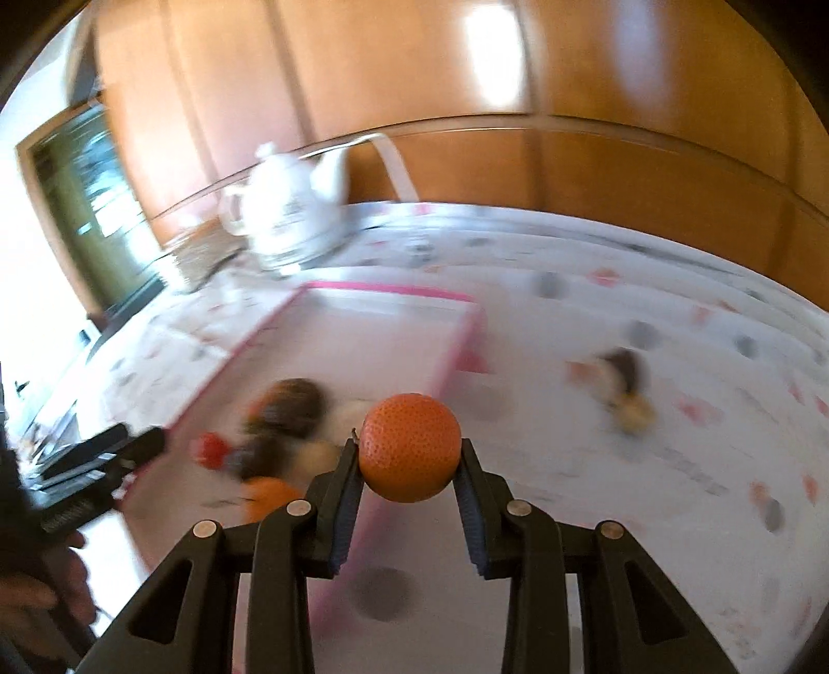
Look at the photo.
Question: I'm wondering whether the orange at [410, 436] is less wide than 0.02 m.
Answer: No.

